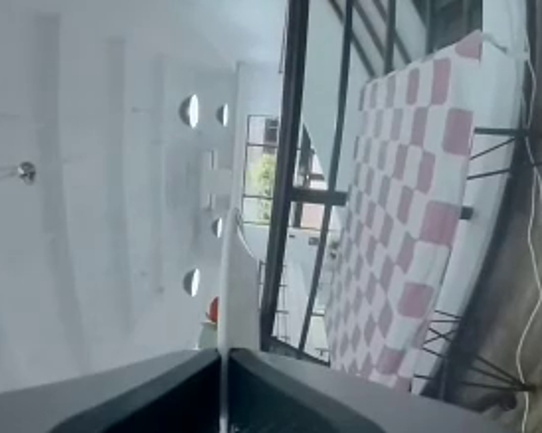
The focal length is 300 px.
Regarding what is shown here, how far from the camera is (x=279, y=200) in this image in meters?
1.312

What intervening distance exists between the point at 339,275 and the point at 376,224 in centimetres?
42.5

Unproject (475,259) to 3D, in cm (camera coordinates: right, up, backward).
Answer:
(98.7, -20.9, -132.0)

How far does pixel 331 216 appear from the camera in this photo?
1.376 m

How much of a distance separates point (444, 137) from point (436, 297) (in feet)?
1.152

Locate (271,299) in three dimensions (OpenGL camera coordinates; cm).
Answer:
(0.9, -41.1, -145.9)

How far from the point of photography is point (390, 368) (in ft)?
2.299

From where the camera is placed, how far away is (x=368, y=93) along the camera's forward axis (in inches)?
39.43

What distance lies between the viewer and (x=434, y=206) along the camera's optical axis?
1.923 feet

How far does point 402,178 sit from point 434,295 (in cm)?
28.5

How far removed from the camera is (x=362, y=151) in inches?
41.42

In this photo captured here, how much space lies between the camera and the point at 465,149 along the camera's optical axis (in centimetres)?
53.7

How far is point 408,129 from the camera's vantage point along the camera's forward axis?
0.698 metres

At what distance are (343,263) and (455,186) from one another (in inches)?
27.08

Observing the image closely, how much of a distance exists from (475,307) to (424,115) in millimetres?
1139

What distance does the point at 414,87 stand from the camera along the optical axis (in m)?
0.660

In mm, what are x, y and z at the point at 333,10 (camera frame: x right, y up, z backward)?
(610, 1863, -2416)

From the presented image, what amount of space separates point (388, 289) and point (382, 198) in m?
0.258
